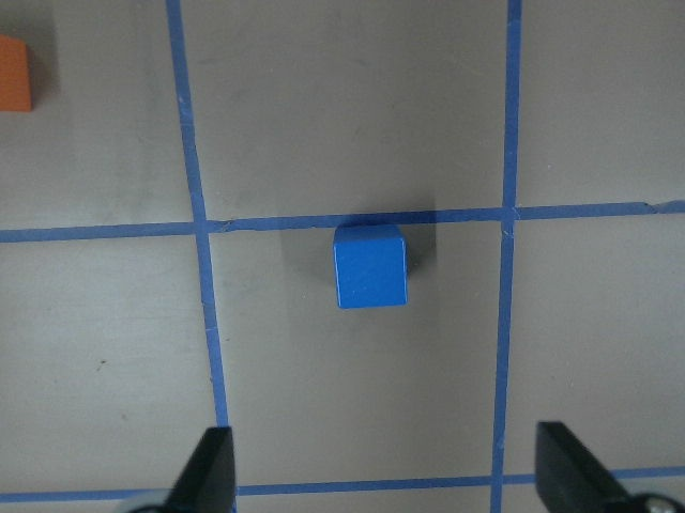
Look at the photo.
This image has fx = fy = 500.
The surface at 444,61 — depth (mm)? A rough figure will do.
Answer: The depth is 354 millimetres.
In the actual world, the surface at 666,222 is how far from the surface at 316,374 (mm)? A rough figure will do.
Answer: The distance is about 301 millimetres.
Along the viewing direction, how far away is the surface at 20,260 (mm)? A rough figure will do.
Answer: Maybe 389 millimetres.
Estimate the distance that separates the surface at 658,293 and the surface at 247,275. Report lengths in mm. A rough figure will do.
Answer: Around 328 millimetres, point to point.
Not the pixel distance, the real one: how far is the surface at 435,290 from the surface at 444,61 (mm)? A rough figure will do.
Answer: About 171 millimetres apart.
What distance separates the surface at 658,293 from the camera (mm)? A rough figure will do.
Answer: That's 397 millimetres.
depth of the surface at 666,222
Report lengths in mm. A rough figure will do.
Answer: Somewhere near 383 millimetres.
